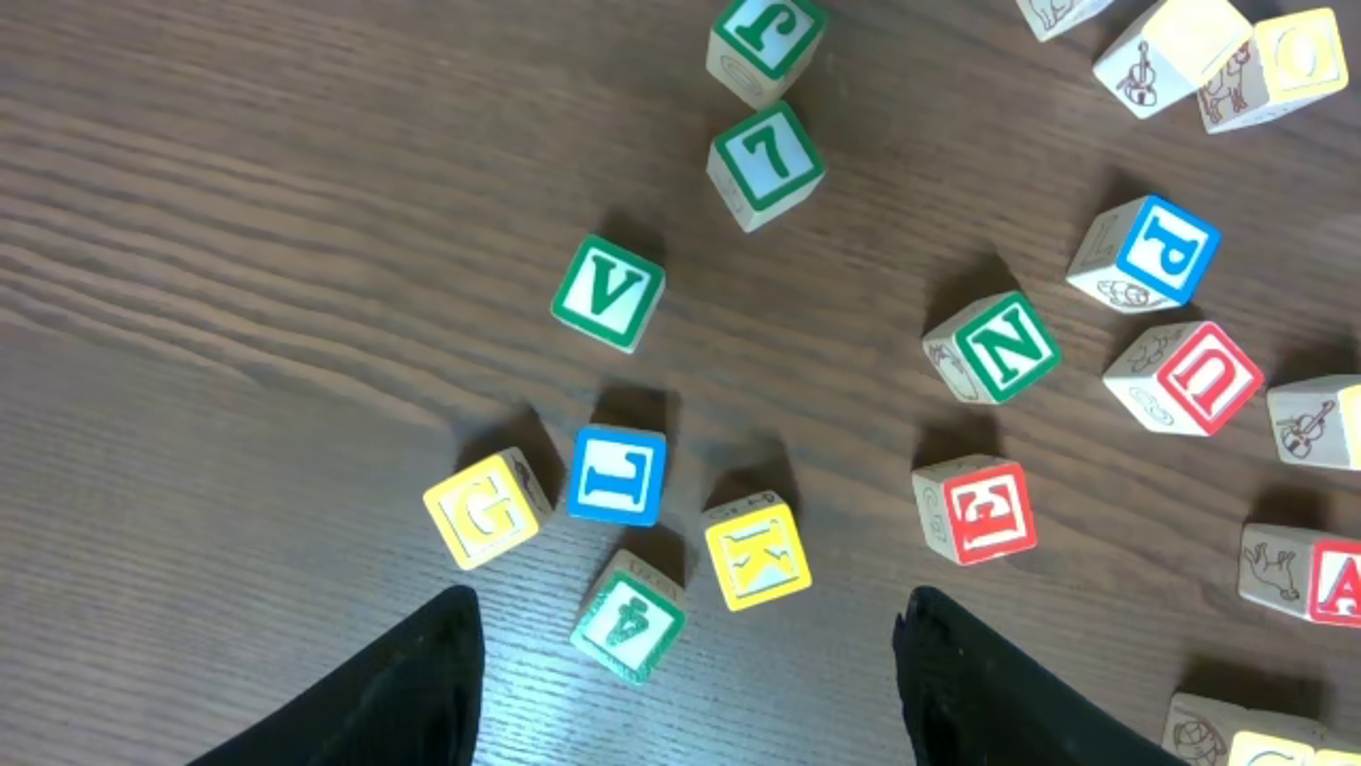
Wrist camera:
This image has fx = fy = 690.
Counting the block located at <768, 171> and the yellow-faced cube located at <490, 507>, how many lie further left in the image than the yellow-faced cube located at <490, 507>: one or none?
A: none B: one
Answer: A
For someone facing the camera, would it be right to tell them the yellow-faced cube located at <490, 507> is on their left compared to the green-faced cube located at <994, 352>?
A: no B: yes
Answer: A
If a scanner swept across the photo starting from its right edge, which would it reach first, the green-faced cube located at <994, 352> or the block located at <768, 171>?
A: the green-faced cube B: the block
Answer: A
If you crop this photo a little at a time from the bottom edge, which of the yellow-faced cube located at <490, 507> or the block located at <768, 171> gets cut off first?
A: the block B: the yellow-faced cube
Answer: B
